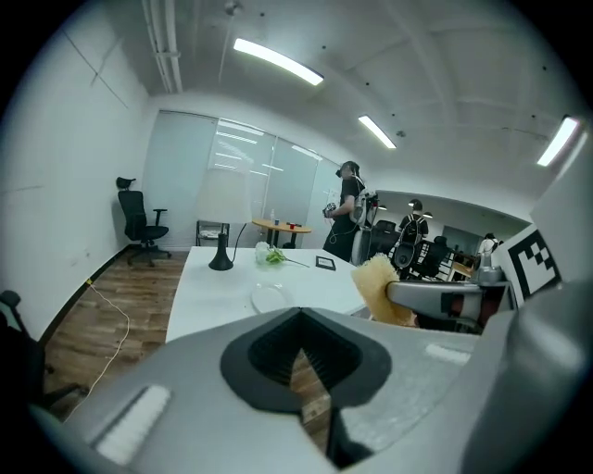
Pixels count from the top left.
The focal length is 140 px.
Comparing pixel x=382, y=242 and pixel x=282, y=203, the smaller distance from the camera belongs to pixel x=382, y=242.
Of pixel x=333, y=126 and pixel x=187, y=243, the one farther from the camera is pixel x=333, y=126.
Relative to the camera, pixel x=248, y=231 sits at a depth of two hundred forty-one centimetres.
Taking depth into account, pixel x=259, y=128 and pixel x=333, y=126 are one hundred sixty-seven centimetres apart.
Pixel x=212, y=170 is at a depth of thirty-seven centimetres.
